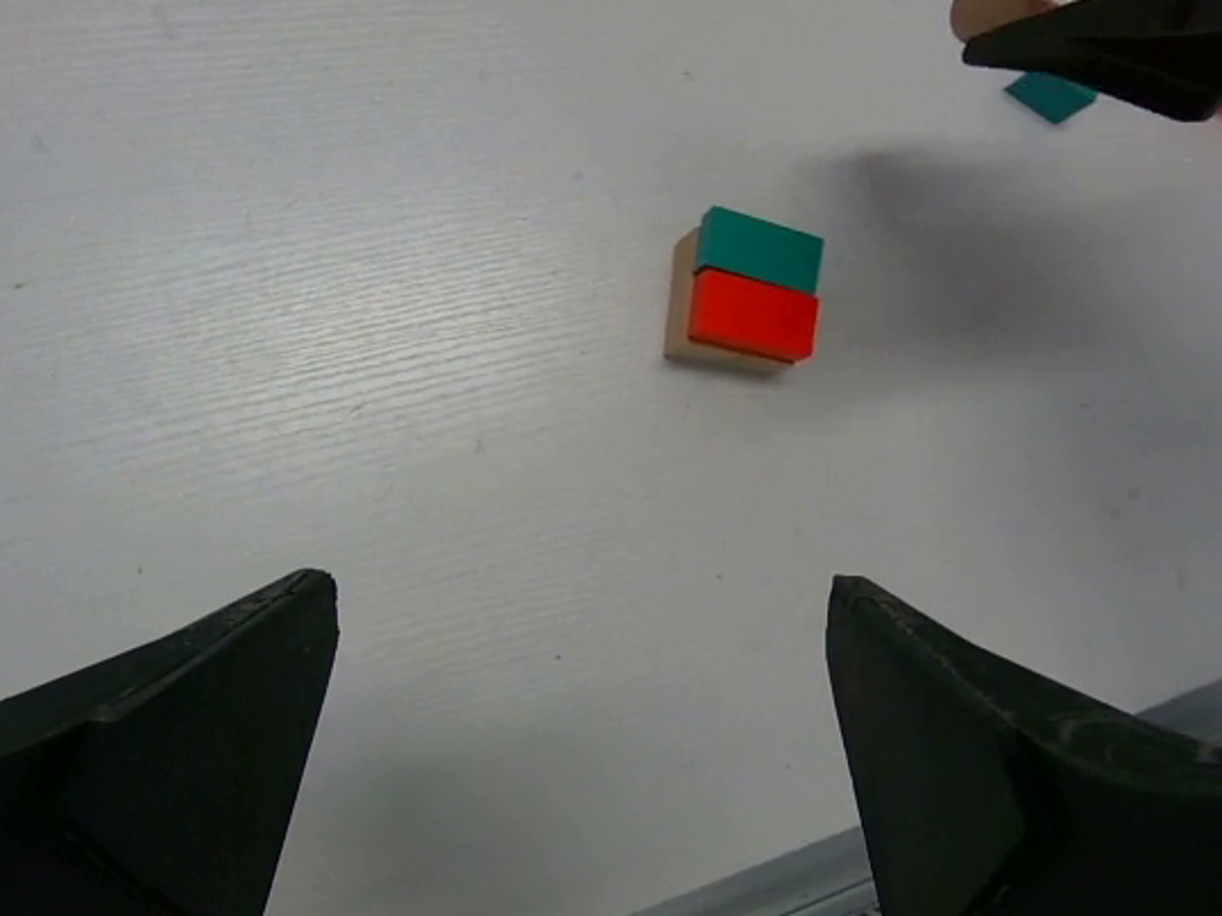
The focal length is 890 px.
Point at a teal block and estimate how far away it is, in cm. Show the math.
Location: (744, 246)
Opposite edges: (754, 278), (766, 222)
Apparent span = √((766 − 754)² + (278 − 222)²) = 57 px
Actual span ≈ 2.3 cm
Depth = focal length × actual span ÷ apparent span = 890 × 2.3 ÷ 57 = 35.9 cm
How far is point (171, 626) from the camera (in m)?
0.32
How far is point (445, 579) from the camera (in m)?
0.35
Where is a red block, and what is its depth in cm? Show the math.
Location: (740, 314)
Opposite edges: (692, 302), (813, 331)
Apparent span = √((813 − 692)² + (331 − 302)²) = 124 px
Actual span ≈ 5.2 cm
Depth = focal length × actual span ÷ apparent span = 890 × 5.2 ÷ 124 = 37.3 cm
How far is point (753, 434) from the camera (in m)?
0.39
